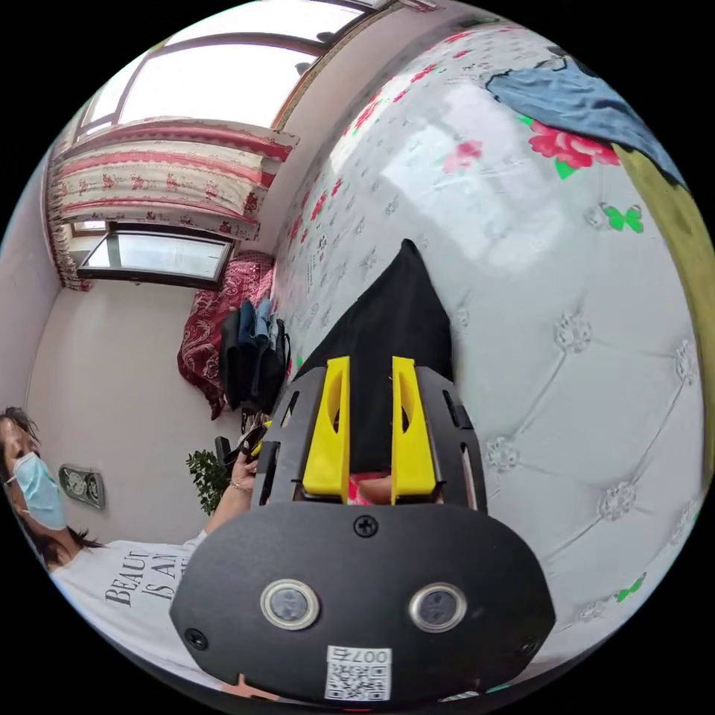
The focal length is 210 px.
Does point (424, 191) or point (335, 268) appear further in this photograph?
point (335, 268)

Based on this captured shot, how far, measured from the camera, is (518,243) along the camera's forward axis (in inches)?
6.00

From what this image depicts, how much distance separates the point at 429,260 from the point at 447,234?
0.145 feet

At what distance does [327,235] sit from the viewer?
2.013ft

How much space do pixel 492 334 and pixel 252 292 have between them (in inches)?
67.26

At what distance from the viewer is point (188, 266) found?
51.02 inches

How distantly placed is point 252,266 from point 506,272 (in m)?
1.90

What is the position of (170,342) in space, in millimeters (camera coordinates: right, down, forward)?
(-1672, -193, 1404)

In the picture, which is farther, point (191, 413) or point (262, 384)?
point (191, 413)

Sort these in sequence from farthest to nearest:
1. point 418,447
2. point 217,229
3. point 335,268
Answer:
point 217,229 → point 335,268 → point 418,447

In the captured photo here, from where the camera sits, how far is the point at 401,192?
1.031 ft

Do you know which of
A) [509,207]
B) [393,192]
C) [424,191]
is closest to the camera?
[509,207]

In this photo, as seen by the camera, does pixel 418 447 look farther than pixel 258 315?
No

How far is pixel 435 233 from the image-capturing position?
246mm

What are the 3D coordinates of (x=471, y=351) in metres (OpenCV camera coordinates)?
(0.115, -0.013, 0.196)

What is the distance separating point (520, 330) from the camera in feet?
0.50

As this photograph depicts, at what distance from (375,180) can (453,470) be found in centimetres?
59.5

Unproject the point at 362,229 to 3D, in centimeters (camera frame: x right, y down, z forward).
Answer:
(0.8, -30.9, 41.9)

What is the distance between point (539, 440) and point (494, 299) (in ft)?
0.45

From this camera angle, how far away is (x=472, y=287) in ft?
0.65

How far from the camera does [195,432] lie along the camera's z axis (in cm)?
131.6

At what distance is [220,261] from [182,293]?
0.61 meters

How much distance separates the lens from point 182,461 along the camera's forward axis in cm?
117.2
